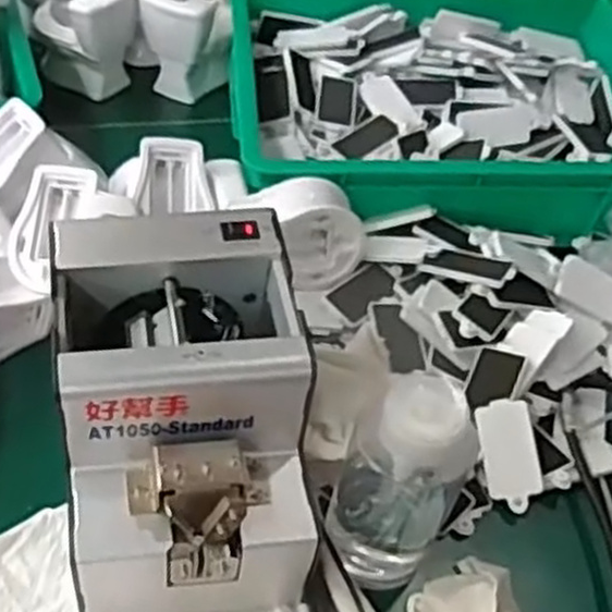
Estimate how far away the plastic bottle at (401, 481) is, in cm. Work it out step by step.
Edge pixels: (451, 382), (346, 571)
Physical size ≈ 11.4 cm
Apparent size = sqrt((451 - 346)^2 + (571 - 382)^2) = 216 px
Focal length ≈ 860 px
Distance from the camera = focal length * physical size / apparent size = 860 * 11.4 / 216 = 45.4 cm
